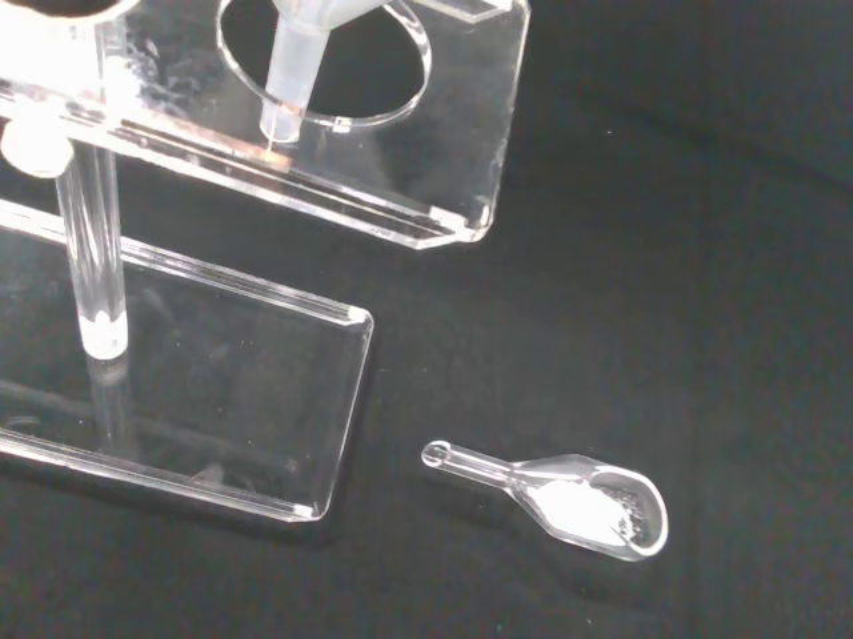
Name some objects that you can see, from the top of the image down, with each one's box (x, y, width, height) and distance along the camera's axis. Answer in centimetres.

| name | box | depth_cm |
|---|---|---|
| clear acrylic rack | [0, 0, 529, 523] | 32.0 |
| glass weighing scoop | [421, 441, 247, 121] | 34.2 |

